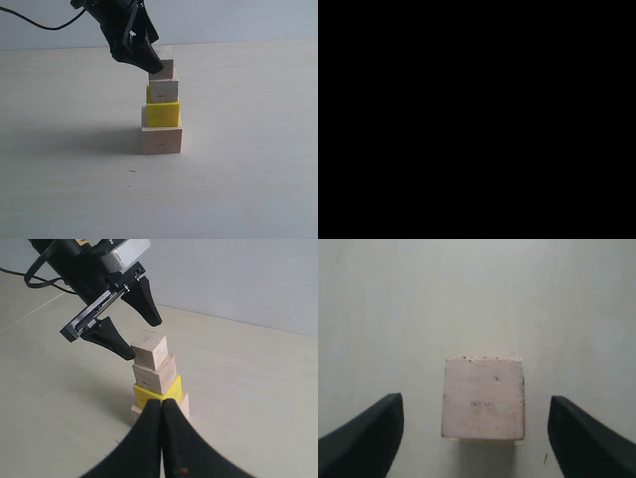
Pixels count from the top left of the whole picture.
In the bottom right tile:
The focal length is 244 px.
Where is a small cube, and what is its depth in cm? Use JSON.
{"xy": [483, 398], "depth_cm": 12.3}
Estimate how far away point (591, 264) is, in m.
0.379
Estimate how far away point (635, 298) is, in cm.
36.2
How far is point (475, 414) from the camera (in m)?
0.121
